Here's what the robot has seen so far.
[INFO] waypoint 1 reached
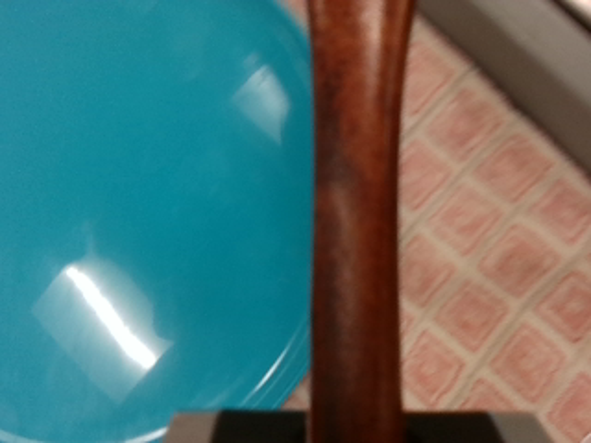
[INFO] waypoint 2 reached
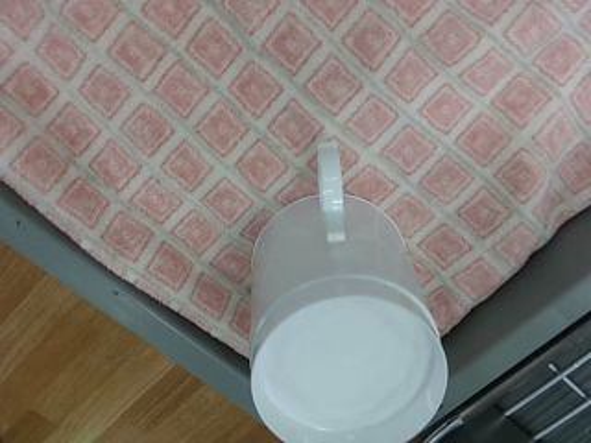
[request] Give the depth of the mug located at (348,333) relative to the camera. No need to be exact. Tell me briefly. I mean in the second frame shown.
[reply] Maybe 19 cm.
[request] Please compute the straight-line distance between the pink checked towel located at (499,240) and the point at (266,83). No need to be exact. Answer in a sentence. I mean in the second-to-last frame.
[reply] It comes to 9 cm.
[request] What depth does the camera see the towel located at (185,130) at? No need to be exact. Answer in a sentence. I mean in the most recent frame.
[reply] The towel located at (185,130) sits about 24 cm away.
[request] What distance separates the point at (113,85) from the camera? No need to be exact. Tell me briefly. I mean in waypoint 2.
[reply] 23 cm.
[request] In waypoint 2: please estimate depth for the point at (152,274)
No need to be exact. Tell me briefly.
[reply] Looks like 24 cm.
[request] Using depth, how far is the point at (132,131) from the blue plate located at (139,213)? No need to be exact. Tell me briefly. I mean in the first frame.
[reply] Straight line: 3 cm.
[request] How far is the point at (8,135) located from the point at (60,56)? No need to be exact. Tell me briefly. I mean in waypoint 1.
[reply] Somewhere around 3 cm.
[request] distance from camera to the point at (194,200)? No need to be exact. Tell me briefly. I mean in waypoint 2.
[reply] About 25 cm from the camera.
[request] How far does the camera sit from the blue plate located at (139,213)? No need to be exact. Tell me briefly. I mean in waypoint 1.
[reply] 19 cm or so.
